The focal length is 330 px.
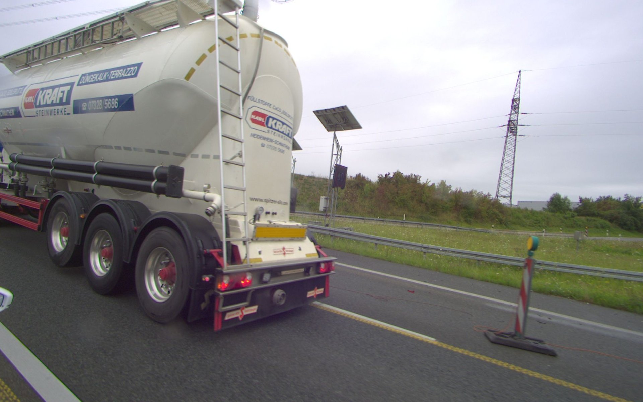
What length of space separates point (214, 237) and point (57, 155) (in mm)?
4518

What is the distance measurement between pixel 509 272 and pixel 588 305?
2.49 meters

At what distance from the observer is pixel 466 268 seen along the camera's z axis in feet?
37.2

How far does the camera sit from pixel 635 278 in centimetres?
1123

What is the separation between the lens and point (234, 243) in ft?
11.6

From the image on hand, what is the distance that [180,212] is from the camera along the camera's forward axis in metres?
4.44

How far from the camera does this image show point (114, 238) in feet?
13.8

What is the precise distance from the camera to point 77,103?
15.9ft

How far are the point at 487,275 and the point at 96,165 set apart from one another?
10754 millimetres

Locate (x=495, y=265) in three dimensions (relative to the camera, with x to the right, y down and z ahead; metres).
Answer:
(6.39, 1.96, 12.26)

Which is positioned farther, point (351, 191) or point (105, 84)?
point (351, 191)

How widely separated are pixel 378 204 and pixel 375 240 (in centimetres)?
3151

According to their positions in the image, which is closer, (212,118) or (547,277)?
(212,118)

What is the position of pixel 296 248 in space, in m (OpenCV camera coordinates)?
(-0.32, 0.45, 4.04)

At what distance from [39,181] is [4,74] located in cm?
269

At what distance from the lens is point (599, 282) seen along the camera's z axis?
1026 centimetres

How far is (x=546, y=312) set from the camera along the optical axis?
6865mm

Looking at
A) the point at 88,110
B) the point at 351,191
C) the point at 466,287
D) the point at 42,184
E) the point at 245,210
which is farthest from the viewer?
the point at 351,191

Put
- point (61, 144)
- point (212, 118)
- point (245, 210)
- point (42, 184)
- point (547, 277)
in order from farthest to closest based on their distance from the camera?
point (547, 277)
point (42, 184)
point (61, 144)
point (212, 118)
point (245, 210)

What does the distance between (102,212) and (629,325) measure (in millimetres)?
9778

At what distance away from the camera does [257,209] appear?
382 centimetres

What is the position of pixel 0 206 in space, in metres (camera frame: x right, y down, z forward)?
(-7.40, -0.07, 7.59)

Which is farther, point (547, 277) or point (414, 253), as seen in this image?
point (414, 253)
